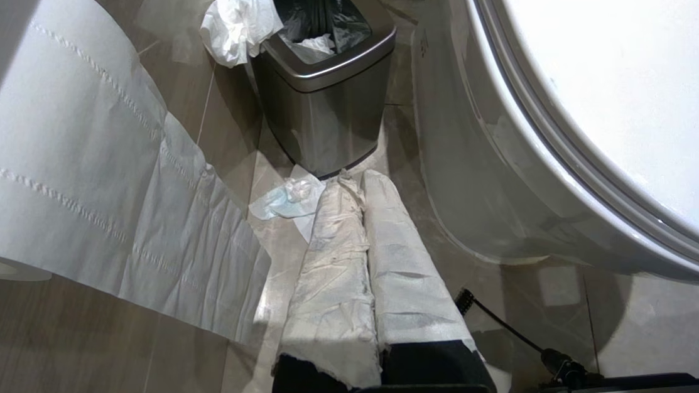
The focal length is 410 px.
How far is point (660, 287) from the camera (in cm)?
70.4
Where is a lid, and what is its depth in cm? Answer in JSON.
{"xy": [612, 39], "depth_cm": 33.6}
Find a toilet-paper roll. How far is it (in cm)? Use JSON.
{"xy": [71, 188], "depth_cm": 14.4}
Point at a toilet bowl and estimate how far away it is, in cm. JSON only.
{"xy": [568, 75], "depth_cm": 32.3}
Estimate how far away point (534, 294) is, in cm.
70.7
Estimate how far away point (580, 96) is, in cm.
31.6
